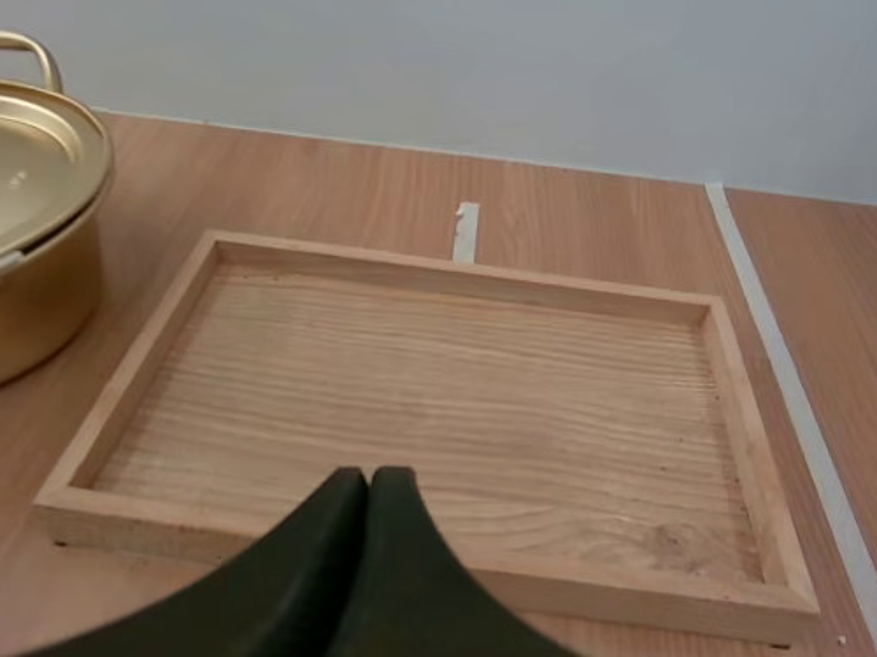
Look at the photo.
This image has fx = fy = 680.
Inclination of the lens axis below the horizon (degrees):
43
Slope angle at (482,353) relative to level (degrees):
0
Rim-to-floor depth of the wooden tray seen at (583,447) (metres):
0.016
